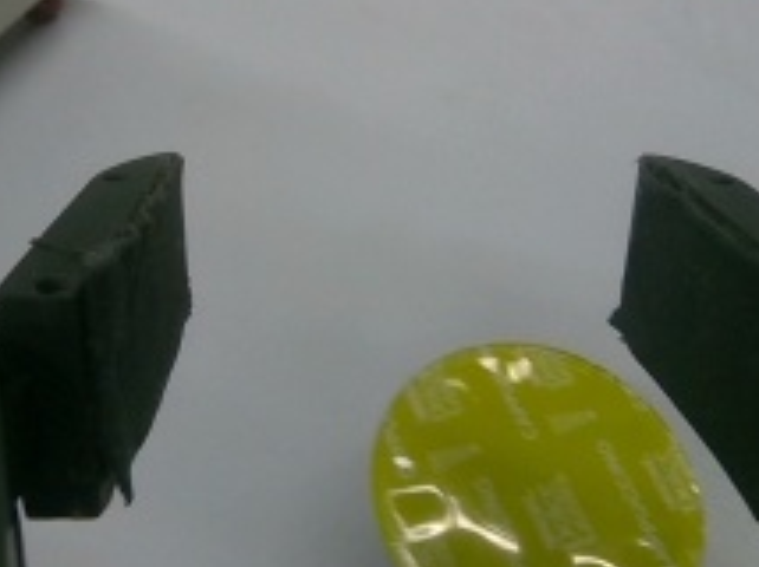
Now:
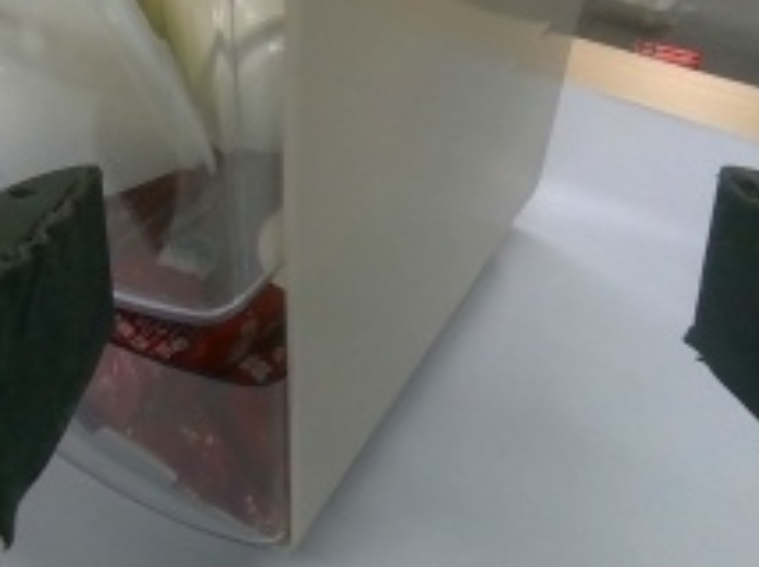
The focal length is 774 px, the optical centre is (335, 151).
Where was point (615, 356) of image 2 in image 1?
[158, 90]
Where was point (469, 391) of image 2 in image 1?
[4, 139]
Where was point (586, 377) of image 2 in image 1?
[125, 111]
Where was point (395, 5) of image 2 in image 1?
out of view
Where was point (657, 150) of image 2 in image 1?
out of view
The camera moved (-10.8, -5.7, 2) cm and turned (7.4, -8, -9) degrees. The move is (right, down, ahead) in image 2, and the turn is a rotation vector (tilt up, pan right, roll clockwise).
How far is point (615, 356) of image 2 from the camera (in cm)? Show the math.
Match in image 1: (158, 90)
Lens distortion: small
With the camera's turn undone = (158, 90) rotated by (-7.4, 8, 9) degrees = (273, 172)
Disparity in x = 273 - 615 = -342 px
Pixels from centre = 273 - 335 = -62 px
Depth = (focal length * move right - pixels from centre * move ahead) / disparity = (774 * (-10.8) - (-62) * 2) / (-342) = (-8359.2 - (-124)) / (-342) = -8235.2 / (-342) = 24.1 cm
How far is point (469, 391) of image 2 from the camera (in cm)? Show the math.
Match in image 1: (4, 139)
Lens distortion: small
With the camera's turn undone = (4, 139) rotated by (-7.4, 8, 9) degrees = (122, 196)
Disparity in x = 122 - 469 = -347 px
Pixels from centre = 122 - 335 = -213 px
Depth = (focal length * move right - pixels from centre * move ahead) / disparity = (774 * (-10.8) - (-213) * 2) / (-347) = (-8359.2 - (-426)) / (-347) = -7933.2 / (-347) = 22.9 cm
